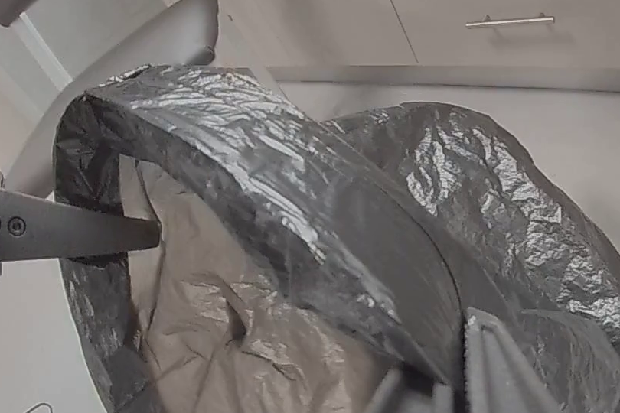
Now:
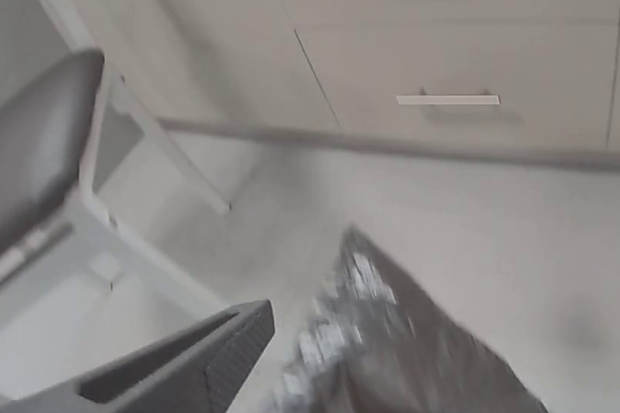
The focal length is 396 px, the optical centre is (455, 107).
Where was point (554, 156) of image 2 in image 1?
[607, 84]
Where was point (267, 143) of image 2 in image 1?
[348, 85]
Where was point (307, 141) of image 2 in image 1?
[384, 79]
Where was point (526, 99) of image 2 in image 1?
[577, 21]
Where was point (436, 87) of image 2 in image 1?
[500, 14]
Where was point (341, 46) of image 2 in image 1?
out of view
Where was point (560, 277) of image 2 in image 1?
[610, 183]
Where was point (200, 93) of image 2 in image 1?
[292, 38]
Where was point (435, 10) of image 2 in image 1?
out of view
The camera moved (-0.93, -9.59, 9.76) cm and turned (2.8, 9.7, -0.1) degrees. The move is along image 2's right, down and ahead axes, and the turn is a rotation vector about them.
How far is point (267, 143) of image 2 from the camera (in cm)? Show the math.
Same point in image 1: (348, 85)
Lens distortion: too large to triangulate
Depth by eye: about 90.3 cm
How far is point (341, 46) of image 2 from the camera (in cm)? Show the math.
Same point in image 1: out of view, so can't triangulate
Depth by eye: about 56.2 cm
